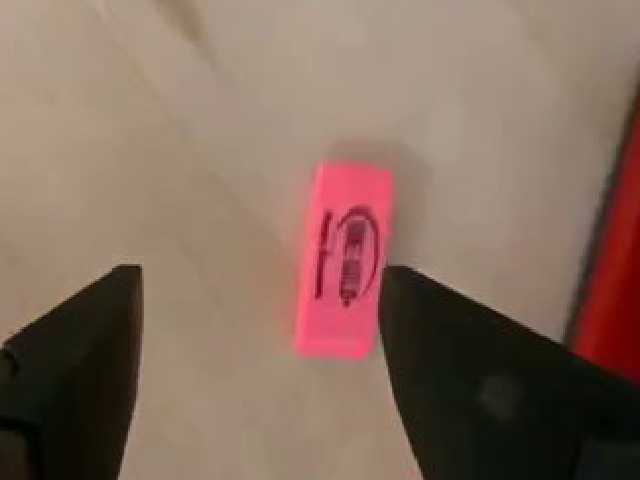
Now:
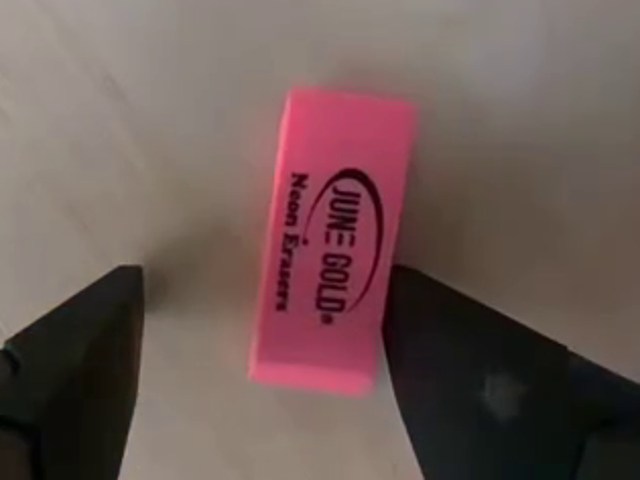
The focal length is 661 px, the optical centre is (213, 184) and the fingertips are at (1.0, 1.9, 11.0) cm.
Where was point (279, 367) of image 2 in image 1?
[316, 338]
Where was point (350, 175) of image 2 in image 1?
[358, 211]
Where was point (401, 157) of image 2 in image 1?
[386, 199]
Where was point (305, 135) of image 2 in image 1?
[331, 187]
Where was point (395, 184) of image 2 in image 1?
[385, 217]
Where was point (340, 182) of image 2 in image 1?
[352, 215]
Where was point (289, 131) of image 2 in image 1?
[321, 184]
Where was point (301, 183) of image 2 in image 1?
[329, 217]
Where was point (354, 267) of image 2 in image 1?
[362, 268]
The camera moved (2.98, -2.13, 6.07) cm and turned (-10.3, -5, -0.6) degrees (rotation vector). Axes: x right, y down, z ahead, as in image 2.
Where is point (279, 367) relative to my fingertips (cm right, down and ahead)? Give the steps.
Match in image 1: (316, 338)
Lens distortion: small
Without the rotation = (316, 338) rotated by (10.3, 5, 0.6) degrees = (372, 219)
Disparity in y = 219 − 367 = -148 px
Pixels from centre = 219 − 184 = 35 px
Depth = (focal length × move down − pixels from centre × move ahead) / disparity = (661 × (-2.13) − 35 × 6.07) / (-148) = (-1407.93 − 212.45) / (-148) = -1620.38 / (-148) = 10.9 cm
Right of the camera = (x − centre x) × depth / focal length = (279 − 213) × 10.9 / 661 = 1.1 cm
Down from the camera = (y − centre y) × depth / focal length = (367 − 184) × 10.9 / 661 = 3.0 cm
Offset = (right, down, depth) − fingertips = (1.1, 3.0, 10.9) − (1.0, 1.9, 11.0) = (0.1, 1.1, -0.1) cm
Would the fingertips close on that exact spot? maybe
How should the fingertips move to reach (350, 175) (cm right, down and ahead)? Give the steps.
Match in image 1: (358, 211)
Lens distortion: small
Without the rotation = (358, 211) rotated by (10.3, 5, 0.6) degrees = (422, 93)
Disparity in y = 93 − 175 = -82 px
Pixels from centre = 93 − 184 = -91 px
Depth = (focal length × move down − pixels from centre × move ahead) / disparity = (661 × (-2.13) − (-91) × 6.07) / (-82) = (-1407.93 − (-552.37)) / (-82) = -855.56 / (-82) = 10.4 cm
Right of the camera = (x − centre x) × depth / focal length = (350 − 213) × 10.4 / 661 = 2.2 cm
Down from the camera = (y − centre y) × depth / focal length = (175 − 184) × 10.4 / 661 = -0.1 cm
Offset = (right, down, depth) − fingertips = (2.2, -0.1, 10.4) − (1.0, 1.9, 11.0) = (1.2, -2.0, -0.6) cm
Would the fingertips close on that exact spot? no
